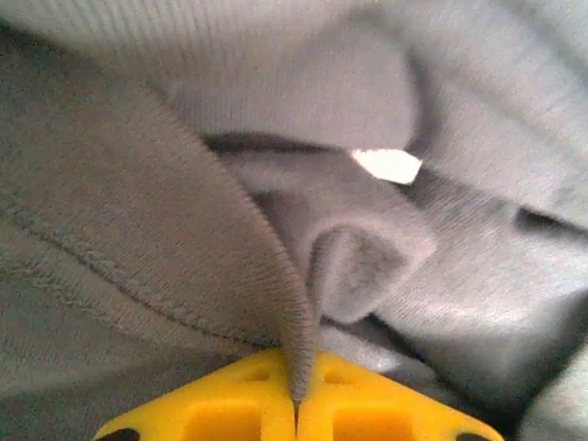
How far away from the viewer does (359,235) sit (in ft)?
0.293

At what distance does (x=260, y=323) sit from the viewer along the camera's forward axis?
87 mm

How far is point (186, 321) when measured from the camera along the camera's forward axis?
86 millimetres

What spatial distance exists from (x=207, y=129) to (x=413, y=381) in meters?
0.074

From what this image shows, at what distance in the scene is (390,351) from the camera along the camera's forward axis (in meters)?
0.109

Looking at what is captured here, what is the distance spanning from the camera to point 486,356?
111 mm

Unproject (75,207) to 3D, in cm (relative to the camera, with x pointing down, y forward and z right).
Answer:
(-0.2, 7.4, -3.2)

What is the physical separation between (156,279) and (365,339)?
0.047 m

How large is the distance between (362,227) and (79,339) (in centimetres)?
5.5

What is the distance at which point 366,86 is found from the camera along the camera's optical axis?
3.02 inches

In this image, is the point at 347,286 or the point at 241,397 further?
the point at 347,286

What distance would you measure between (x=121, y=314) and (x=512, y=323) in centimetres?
7.8

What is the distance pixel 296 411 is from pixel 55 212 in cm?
4.5

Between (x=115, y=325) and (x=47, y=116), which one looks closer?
(x=47, y=116)

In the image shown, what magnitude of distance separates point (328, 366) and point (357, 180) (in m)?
0.032

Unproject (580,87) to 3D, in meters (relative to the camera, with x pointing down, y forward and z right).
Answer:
(-0.019, 0.071, 0.041)

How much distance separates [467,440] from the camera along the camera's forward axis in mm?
63

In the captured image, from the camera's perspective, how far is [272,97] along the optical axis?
7.6cm

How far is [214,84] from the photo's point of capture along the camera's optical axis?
0.237 feet

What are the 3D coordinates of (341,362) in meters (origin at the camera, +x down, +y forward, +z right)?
(0.024, 0.085, 0.008)

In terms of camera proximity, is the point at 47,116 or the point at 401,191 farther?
the point at 401,191
